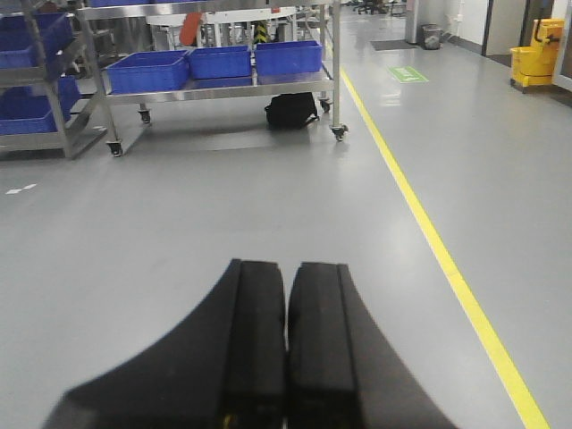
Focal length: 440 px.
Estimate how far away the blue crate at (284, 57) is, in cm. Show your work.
Real span ≈ 42.8 cm
Endpoints: (256, 59), (321, 56)
Apparent span = sqrt((321 - 256)^2 + (59 - 56)^2) = 65 px
Depth = focal length * real span / apparent span = 440 * 42.8 / 65 = 289.7 cm
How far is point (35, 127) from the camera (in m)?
2.67
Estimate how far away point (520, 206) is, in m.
1.97
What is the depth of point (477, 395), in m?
1.12
